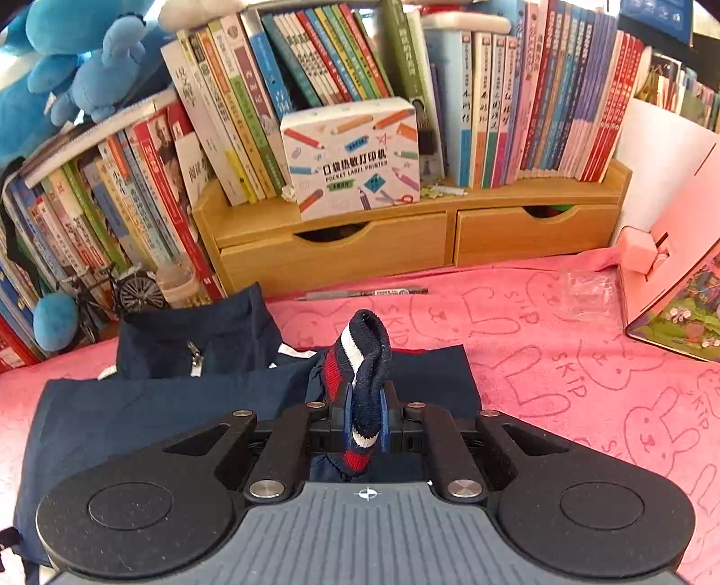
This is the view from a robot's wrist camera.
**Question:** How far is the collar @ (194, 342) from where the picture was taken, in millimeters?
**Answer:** 319

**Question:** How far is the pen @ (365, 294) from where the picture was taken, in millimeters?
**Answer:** 346

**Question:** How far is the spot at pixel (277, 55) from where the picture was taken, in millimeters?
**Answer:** 245

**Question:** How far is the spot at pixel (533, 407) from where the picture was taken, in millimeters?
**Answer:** 249

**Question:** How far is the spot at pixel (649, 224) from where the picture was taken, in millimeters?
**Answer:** 285

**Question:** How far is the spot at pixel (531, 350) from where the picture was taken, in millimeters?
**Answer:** 285

